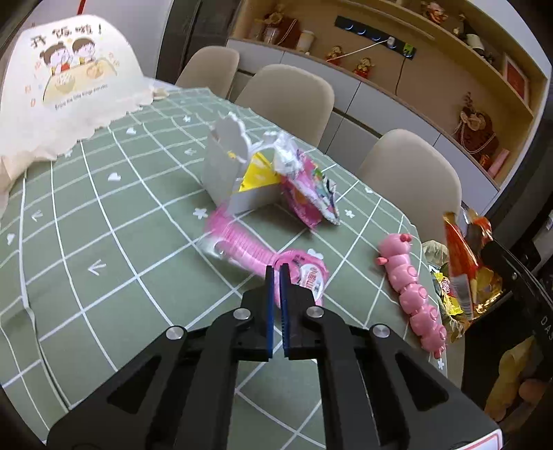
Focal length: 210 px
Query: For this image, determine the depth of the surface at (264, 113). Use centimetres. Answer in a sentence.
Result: The surface at (264, 113) appears at a camera distance of 82.4 cm.
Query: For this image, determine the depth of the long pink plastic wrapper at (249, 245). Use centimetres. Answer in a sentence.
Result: The long pink plastic wrapper at (249, 245) appears at a camera distance of 13.8 cm.
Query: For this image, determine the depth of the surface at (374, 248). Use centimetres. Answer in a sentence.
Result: The surface at (374, 248) appears at a camera distance of 22.2 cm.
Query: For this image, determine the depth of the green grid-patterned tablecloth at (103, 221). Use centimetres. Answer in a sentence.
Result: The green grid-patterned tablecloth at (103, 221) appears at a camera distance of 13.3 cm.
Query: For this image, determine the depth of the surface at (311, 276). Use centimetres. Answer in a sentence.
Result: The surface at (311, 276) appears at a camera distance of 13.7 cm.
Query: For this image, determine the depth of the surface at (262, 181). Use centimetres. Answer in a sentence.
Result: The surface at (262, 181) appears at a camera distance of 18.7 cm.
